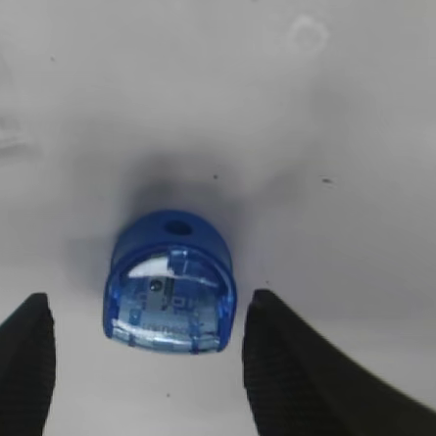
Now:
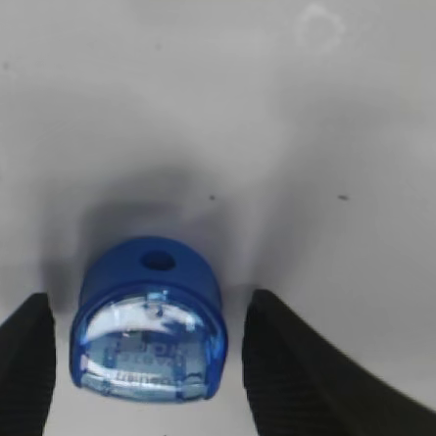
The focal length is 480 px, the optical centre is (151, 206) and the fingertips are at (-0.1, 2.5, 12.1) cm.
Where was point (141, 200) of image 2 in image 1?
[165, 178]
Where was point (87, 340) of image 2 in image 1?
[119, 294]
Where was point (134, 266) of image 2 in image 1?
[159, 230]
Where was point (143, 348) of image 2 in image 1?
[165, 301]
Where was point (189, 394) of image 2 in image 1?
[203, 346]
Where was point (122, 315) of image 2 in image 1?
[149, 272]
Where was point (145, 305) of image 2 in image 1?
[168, 263]
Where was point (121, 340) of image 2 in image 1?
[147, 294]
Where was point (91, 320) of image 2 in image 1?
[123, 276]
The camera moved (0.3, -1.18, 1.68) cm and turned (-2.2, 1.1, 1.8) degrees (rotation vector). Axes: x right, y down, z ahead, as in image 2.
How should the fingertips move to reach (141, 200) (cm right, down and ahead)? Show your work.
Same point in image 1: (165, 178)
Lens distortion: small
With the camera's turn undone = (165, 178) rotated by (2.2, -1.1, -1.8) degrees = (155, 159)
Disparity in y = 159 - 200 = -41 px
Pixels from centre = 159 - 206 = -47 px
Depth = (focal length * move down - pixels from centre * move ahead) / disparity = (480 * (-1.18) - (-47) * 1.68) / (-41) = (-566.4 - (-78.96)) / (-41) = -487.44 / (-41) = 11.9 cm
Right of the camera = (x - centre x) * depth / focal length = (141 - 151) * 11.9 / 480 = -0.2 cm
Down from the camera = (y - centre y) * depth / focal length = (200 - 206) * 11.9 / 480 = -0.1 cm
From the fingertips = (right, down, depth) - fingertips = (-0.2, -0.1, 11.9) - (-0.1, 2.5, 12.1) = (-0.1, -2.6, -0.2) cm
Between the fingers? no
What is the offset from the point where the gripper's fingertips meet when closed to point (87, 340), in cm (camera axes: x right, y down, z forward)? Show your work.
Same point in image 1: (119, 294)
Lens distortion: small
With the camera's turn undone = (119, 294) rotated by (2.2, -1.1, -1.8) degrees = (112, 276)
Disparity in y = 276 - 340 = -64 px
Pixels from centre = 276 - 206 = 70 px
Depth = (focal length * move down - pixels from centre * move ahead) / disparity = (480 * (-1.18) - 70 * 1.68) / (-64) = (-566.4 - 117.6) / (-64) = -684 / (-64) = 10.7 cm
Right of the camera = (x - centre x) * depth / focal length = (87 - 151) * 10.7 / 480 = -1.4 cm
Down from the camera = (y - centre y) * depth / focal length = (340 - 206) * 10.7 / 480 = 3.0 cm
From the fingertips = (right, down, depth) - fingertips = (-1.4, 3.0, 10.7) - (-0.1, 2.5, 12.1) = (-1.3, 0.5, -1.4) cm
Between the fingers? yes
